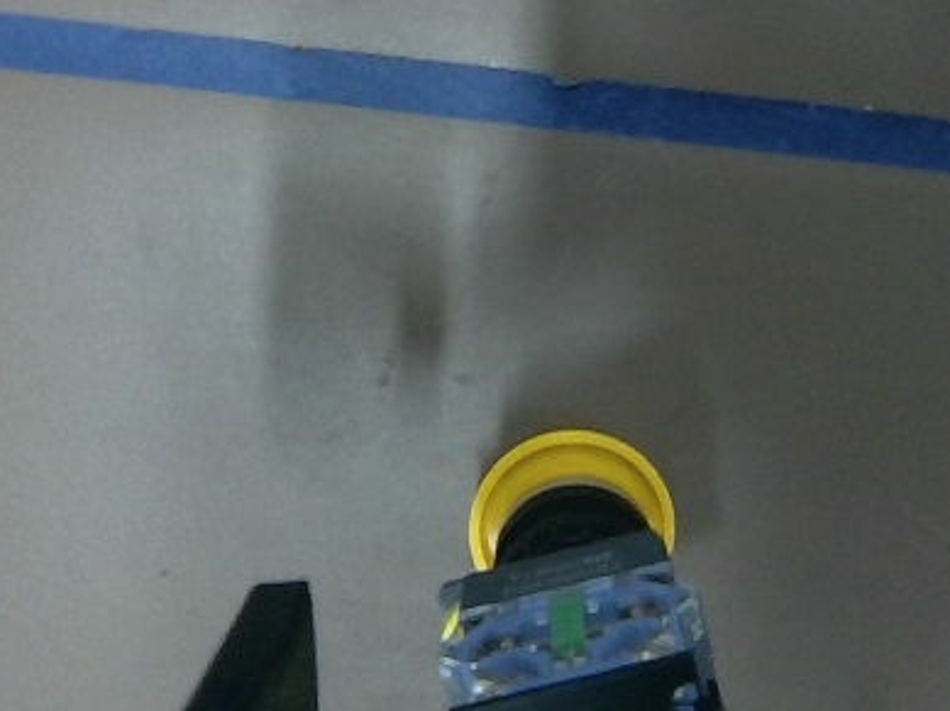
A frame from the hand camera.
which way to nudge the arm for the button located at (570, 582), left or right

Left

